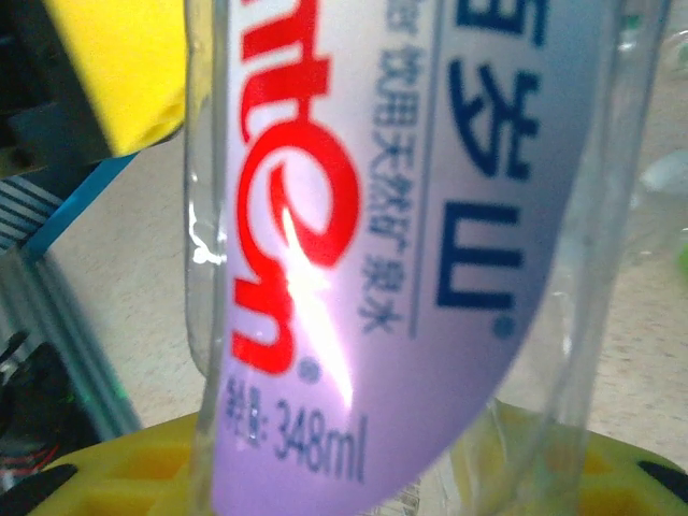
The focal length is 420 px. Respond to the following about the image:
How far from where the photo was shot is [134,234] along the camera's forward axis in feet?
1.775

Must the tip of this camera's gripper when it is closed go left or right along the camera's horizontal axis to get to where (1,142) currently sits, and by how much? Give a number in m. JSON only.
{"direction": "left", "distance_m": 0.108}

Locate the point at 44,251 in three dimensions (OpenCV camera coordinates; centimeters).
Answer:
(-44.7, -1.7, 61.9)

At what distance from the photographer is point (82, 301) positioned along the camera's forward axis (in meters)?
0.529

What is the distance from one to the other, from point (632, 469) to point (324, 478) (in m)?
0.046

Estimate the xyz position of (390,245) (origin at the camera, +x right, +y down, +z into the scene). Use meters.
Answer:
(0.005, -0.002, 0.047)

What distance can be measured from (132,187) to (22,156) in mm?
494

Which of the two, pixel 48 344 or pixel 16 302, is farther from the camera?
pixel 16 302

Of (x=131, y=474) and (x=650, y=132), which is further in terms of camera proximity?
(x=650, y=132)

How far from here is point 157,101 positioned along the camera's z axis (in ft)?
0.379

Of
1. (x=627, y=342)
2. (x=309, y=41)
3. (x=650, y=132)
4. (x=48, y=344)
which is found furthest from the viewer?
(x=48, y=344)

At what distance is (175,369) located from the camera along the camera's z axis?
434 millimetres

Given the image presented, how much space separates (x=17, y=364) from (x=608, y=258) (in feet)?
2.055

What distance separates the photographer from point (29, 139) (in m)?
0.132

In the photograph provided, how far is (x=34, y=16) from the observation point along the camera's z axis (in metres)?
0.117

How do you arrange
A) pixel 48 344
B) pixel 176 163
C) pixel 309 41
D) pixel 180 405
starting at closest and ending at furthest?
pixel 309 41, pixel 180 405, pixel 48 344, pixel 176 163

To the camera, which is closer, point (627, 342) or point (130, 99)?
point (130, 99)

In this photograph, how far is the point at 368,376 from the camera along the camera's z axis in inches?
1.86

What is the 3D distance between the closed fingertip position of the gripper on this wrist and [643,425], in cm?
28.3

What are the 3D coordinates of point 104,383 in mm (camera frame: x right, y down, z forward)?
(-265, 133, 459)

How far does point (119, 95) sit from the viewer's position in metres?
0.119

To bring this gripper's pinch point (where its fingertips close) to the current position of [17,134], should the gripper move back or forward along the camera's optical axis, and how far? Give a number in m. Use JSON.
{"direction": "forward", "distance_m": 0.038}

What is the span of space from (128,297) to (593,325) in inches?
19.04

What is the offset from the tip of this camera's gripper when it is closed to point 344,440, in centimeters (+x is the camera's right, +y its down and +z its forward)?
(-0.2, -1.4, -4.5)

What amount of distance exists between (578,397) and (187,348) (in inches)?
14.20

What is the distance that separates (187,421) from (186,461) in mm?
13

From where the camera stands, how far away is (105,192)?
600mm
